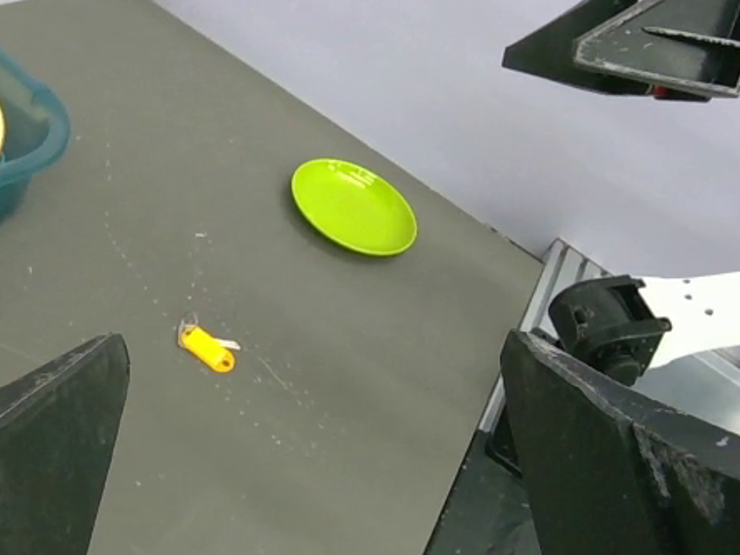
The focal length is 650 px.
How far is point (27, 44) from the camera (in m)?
0.73
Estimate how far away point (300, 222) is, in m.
0.69
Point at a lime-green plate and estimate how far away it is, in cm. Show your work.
Location: (352, 205)
Edge pixels: (292, 176), (416, 238)
Apparent size = sqrt((416 - 292)^2 + (238 - 176)^2) = 139 px
Actual size: about 15.4 cm
Depth = focal length * actual size / apparent size = 650 * 15.4 / 139 = 72.0 cm
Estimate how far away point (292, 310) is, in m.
0.60
